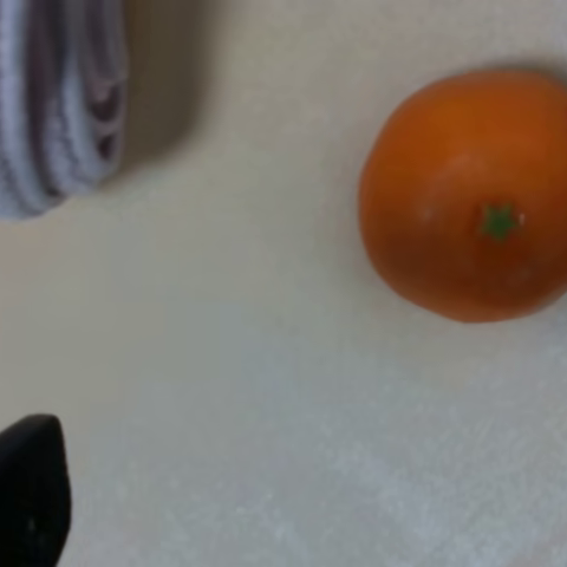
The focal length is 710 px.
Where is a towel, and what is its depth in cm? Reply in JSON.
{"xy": [34, 70], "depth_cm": 17.1}
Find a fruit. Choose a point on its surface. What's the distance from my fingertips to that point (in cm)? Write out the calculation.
Where the fingertips would meet: pixel (343, 462), depth ≈ 12.4 cm
Fruit: pixel (486, 195), depth ≈ 19.3 cm
Ahead = object depth - fingertip depth = 19.3 - 12.4 = 6.9 cm
Right of the fingertips ≈ 4.0 cm
Down from the fingertips ≈ -5.5 cm
Straight-line distance = √(ahead² + right² + down²) = √(6.9² + 4.0² + (-5.5)²) = 9.7 cm
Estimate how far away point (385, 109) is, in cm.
23.9
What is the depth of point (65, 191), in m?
0.204
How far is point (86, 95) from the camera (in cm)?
18.6
